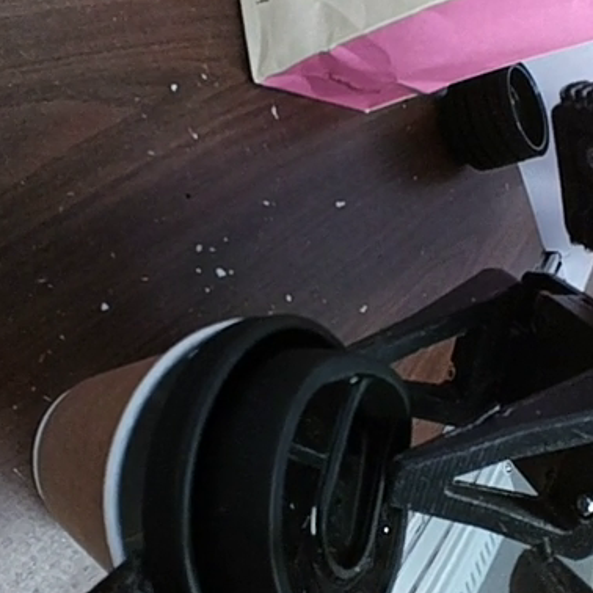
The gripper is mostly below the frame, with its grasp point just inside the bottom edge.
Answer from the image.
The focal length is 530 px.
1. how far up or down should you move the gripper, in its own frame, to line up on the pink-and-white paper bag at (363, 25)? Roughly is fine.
up: 4 in
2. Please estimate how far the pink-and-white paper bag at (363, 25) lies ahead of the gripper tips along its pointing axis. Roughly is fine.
approx. 8 in
